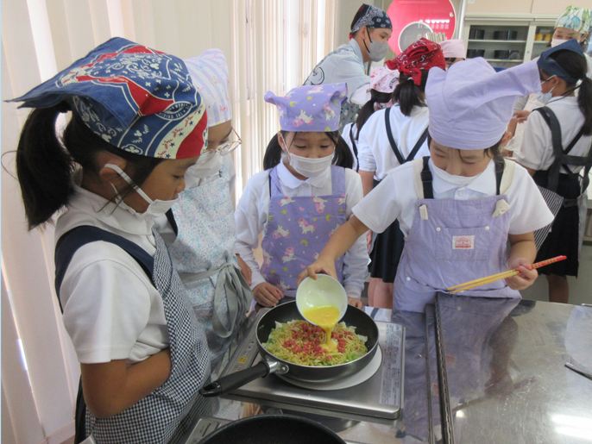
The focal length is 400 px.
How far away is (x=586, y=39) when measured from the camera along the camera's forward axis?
3.04 meters

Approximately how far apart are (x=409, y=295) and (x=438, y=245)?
173 millimetres

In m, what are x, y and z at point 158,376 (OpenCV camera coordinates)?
(-0.24, 0.27, 0.70)

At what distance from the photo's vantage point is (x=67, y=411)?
58.1 inches

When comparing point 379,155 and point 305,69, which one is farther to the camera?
point 305,69

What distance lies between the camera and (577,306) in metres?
1.06

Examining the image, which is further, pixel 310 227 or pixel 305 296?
pixel 310 227

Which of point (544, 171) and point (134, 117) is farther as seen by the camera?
point (544, 171)

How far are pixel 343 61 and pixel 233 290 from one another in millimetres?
2028

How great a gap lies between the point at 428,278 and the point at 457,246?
0.40ft

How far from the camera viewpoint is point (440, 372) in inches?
32.9

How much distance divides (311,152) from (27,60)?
2.73 feet

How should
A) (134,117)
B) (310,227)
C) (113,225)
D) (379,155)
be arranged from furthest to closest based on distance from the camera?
(379,155), (310,227), (113,225), (134,117)

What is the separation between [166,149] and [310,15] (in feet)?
12.9

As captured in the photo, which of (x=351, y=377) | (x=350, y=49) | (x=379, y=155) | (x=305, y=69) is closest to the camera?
(x=351, y=377)

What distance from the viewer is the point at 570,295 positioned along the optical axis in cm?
247

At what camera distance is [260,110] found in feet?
9.21

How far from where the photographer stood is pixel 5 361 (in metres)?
1.24

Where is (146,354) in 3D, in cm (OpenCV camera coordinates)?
(-26, 23, 71)

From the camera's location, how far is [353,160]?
1.49 meters

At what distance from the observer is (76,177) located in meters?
0.67

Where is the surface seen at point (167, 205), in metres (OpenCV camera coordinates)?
(-0.23, -0.03, 0.72)

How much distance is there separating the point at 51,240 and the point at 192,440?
885 millimetres
